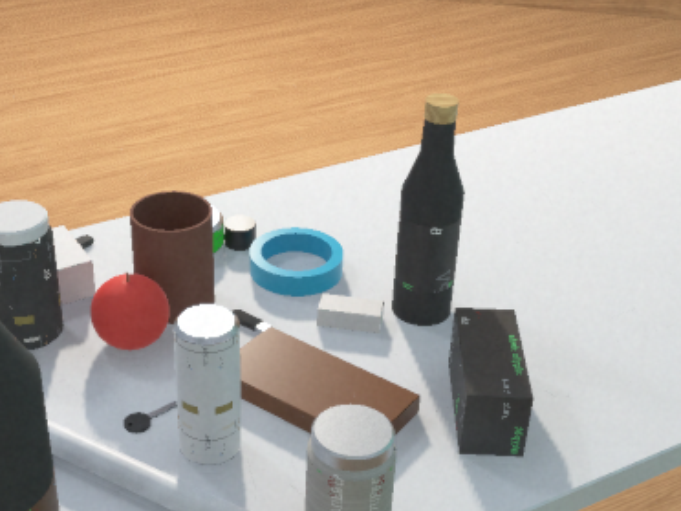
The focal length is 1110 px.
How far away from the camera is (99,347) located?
41.70 inches

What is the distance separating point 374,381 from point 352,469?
8.20 inches

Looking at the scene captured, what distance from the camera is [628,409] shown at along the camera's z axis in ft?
3.336

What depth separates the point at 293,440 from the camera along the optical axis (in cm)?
95.9

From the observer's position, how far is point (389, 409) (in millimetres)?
967

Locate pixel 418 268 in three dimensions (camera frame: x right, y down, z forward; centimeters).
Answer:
(7.5, 1.3, 107.8)

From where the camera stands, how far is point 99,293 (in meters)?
1.031

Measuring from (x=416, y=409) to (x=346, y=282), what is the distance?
221mm

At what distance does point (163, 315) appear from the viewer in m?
1.038

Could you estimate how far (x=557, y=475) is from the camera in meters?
0.938

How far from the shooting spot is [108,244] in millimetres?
1218

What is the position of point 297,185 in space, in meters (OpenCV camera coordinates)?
(-0.053, -0.084, 1.351)

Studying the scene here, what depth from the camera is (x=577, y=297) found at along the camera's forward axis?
3.833ft

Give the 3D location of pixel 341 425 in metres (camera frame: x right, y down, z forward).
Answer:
(0.001, 0.126, 0.819)
